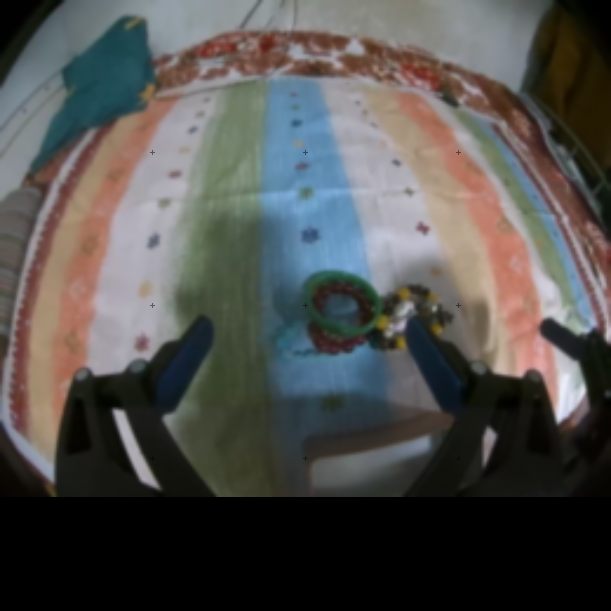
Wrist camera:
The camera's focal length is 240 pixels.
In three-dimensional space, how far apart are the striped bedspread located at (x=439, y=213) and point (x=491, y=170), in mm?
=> 275 mm
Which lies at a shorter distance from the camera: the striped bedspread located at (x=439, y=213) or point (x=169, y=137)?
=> The striped bedspread located at (x=439, y=213)
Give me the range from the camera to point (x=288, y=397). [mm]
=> 180 mm
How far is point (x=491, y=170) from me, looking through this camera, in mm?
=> 385 mm
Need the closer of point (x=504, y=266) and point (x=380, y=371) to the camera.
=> Point (x=380, y=371)
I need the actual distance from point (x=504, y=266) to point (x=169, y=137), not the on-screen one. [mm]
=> 603 mm
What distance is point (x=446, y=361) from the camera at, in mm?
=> 71 mm
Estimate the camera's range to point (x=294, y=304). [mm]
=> 224 mm
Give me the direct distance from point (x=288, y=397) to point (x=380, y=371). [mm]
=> 91 mm
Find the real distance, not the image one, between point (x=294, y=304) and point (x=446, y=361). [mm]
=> 167 mm
